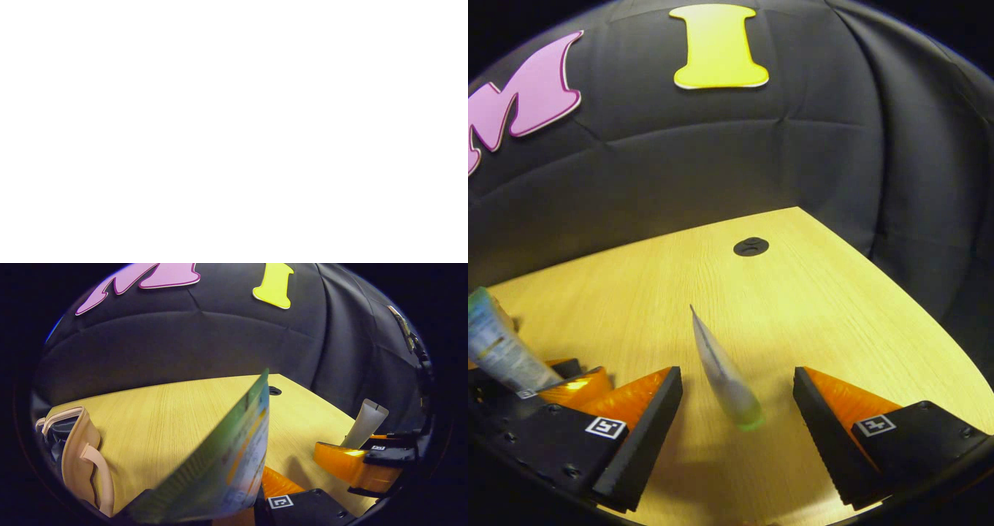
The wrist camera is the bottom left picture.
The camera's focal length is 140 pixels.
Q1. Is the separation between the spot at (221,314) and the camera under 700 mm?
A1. yes

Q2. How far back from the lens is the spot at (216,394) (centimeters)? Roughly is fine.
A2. 34 cm

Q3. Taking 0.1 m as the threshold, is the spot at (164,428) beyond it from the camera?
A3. yes

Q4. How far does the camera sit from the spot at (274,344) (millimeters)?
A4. 404 mm

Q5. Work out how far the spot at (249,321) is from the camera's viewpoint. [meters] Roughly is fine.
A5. 0.33 m

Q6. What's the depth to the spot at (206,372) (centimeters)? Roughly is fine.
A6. 40 cm

